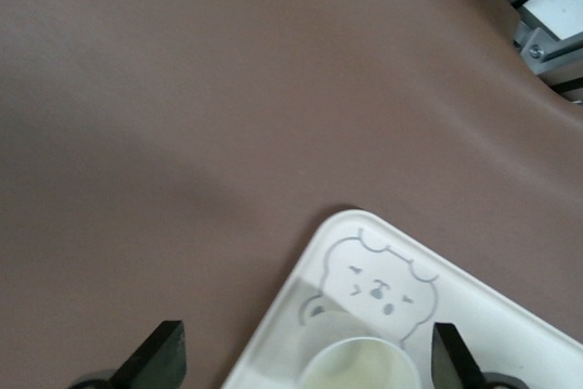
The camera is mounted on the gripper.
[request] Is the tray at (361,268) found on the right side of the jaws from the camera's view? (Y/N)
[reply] Y
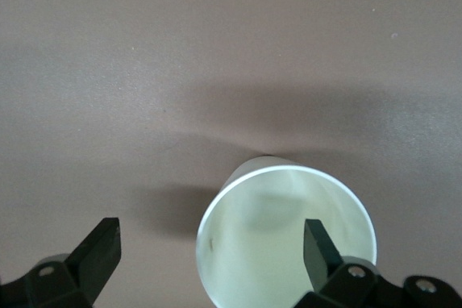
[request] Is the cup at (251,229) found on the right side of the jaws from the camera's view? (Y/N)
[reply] Y
